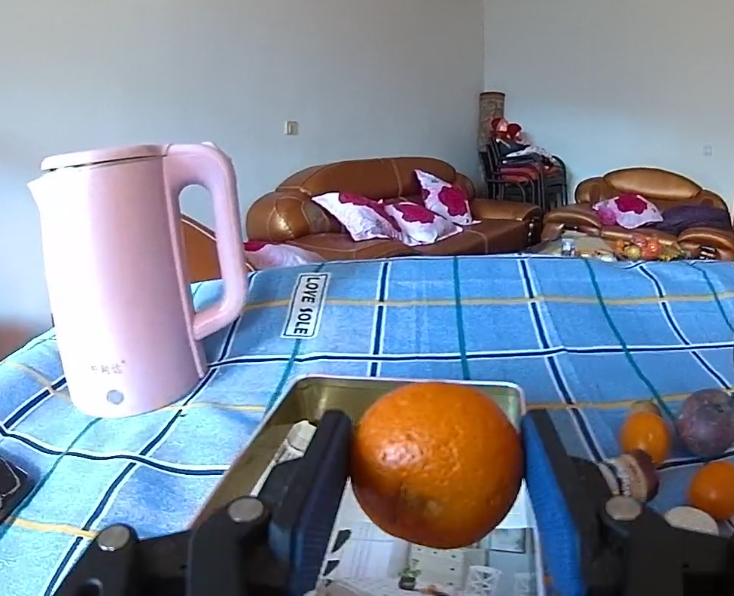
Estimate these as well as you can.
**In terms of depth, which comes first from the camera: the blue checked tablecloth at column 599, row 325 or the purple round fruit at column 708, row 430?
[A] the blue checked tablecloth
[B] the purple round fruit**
[B]

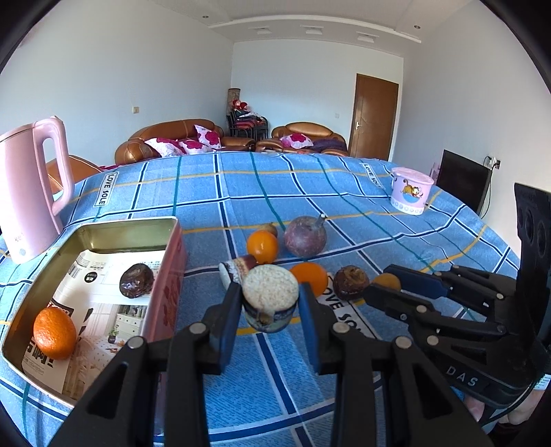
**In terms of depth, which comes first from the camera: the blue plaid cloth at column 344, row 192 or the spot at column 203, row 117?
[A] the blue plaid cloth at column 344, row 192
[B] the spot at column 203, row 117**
[A]

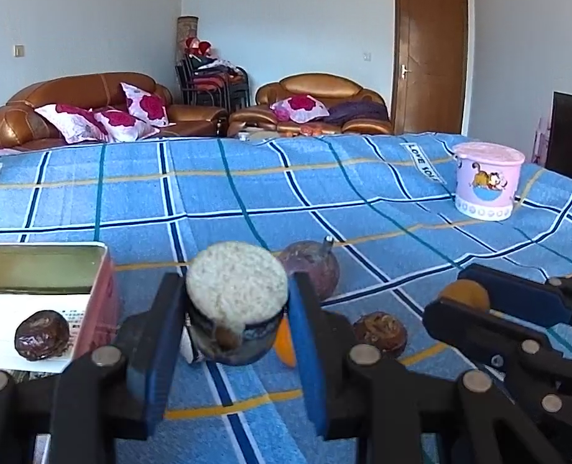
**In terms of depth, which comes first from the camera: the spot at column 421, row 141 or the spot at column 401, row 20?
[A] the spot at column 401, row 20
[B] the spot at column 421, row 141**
[B]

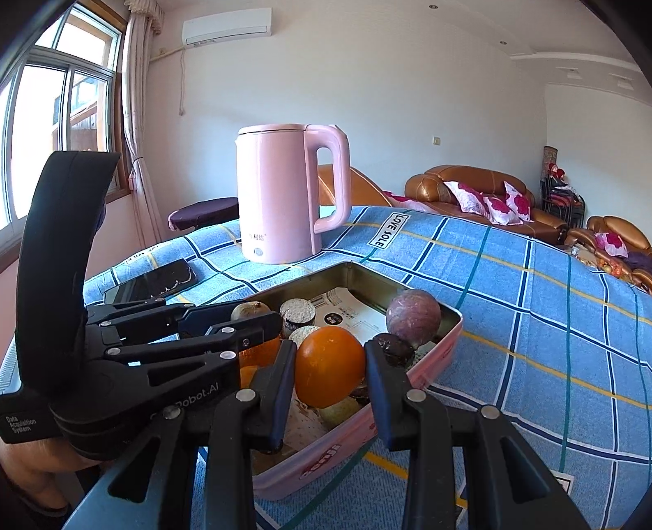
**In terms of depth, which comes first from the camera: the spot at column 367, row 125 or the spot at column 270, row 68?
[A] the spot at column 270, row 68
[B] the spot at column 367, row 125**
[A]

